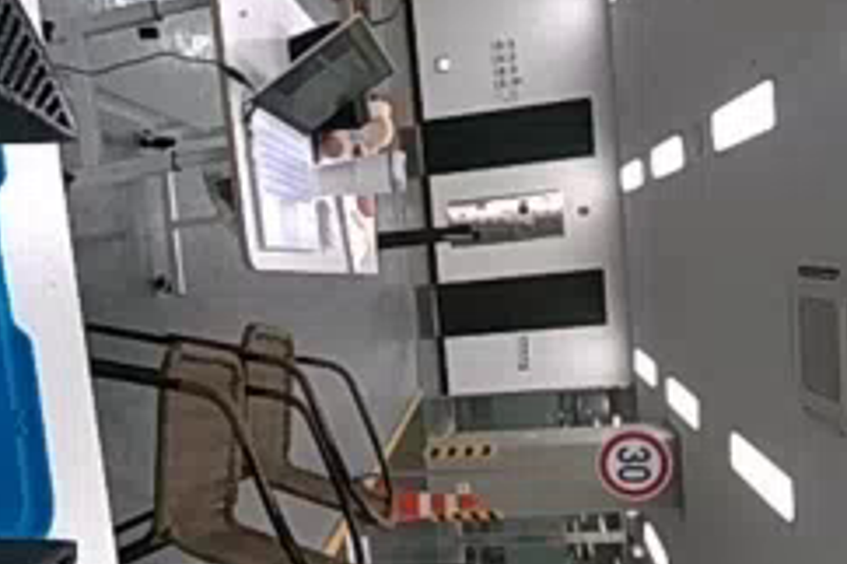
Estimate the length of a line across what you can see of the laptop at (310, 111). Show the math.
Real size: about 37.4 cm
Opposite edges: (259, 237), (347, 23)
Size in pixels = sqrt((347 - 259)^2 + (237 - 23)^2) = 231 px
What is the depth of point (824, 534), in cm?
435.5
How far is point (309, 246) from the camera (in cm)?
156.0
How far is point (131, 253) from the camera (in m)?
2.312
